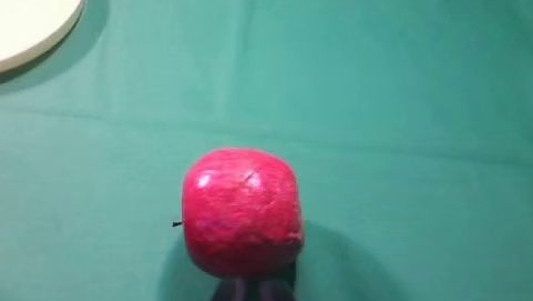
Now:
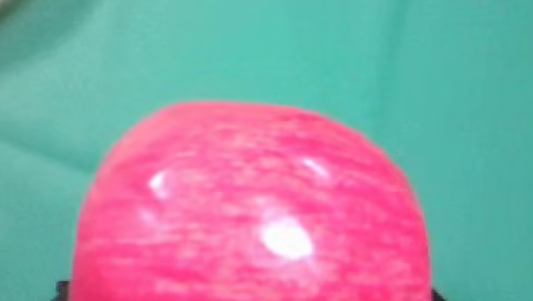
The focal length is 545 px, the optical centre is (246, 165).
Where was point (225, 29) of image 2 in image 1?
[152, 43]
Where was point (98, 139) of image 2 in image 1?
[87, 101]
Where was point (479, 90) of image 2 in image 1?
[286, 49]
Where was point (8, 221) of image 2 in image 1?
[38, 147]
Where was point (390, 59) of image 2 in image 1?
[240, 43]
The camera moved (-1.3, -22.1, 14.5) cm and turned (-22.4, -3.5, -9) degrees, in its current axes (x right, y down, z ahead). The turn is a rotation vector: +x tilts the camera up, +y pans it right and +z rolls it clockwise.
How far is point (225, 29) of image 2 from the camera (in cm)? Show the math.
Match in image 1: (152, 43)
Lens distortion: small
With the camera's turn undone = (152, 43) rotated by (22.4, 3.5, 9) degrees = (214, -228)
Shift in y = -228 - 29 = -257 px
Pixels from centre = -228 - 165 = -393 px
Depth = (focal length * move down - pixels from centre * move ahead) / shift = (545 * (-22.1) - (-393) * 14.5) / (-257) = (-12044.5 - (-5698.5)) / (-257) = -6346 / (-257) = 24.7 cm
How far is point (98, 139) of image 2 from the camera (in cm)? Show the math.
Match in image 1: (87, 101)
Lens distortion: small
With the camera's turn undone = (87, 101) rotated by (22.4, 3.5, 9) degrees = (134, -161)
Shift in y = -161 - 139 = -300 px
Pixels from centre = -161 - 165 = -326 px
Depth = (focal length * move down - pixels from centre * move ahead) / shift = (545 * (-22.1) - (-326) * 14.5) / (-300) = (-12044.5 - (-4727)) / (-300) = -7317.5 / (-300) = 24.4 cm
